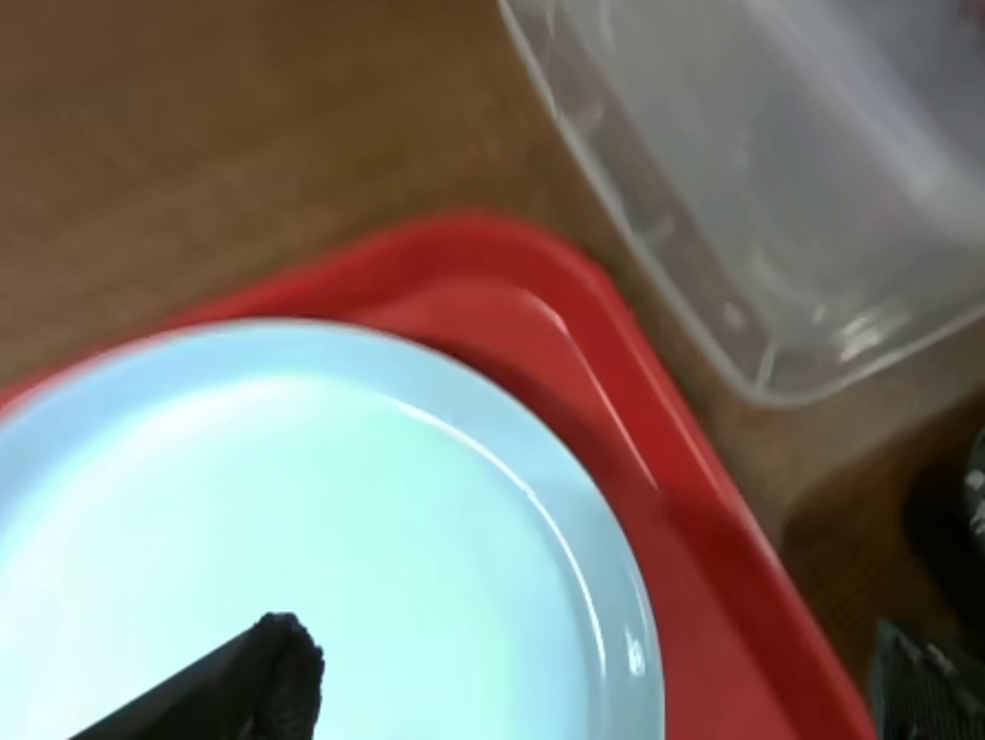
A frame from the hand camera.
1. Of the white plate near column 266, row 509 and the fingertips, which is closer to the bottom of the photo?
The fingertips are nearer the bottom of the photo than the white plate near column 266, row 509.
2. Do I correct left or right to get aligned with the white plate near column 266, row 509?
It's left for the white plate near column 266, row 509.
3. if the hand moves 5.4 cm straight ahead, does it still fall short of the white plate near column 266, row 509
Yes.
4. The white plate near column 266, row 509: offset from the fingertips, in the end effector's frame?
It's 8.5 cm left, 3.5 cm down and 8.3 cm forward in the gripper's frame.
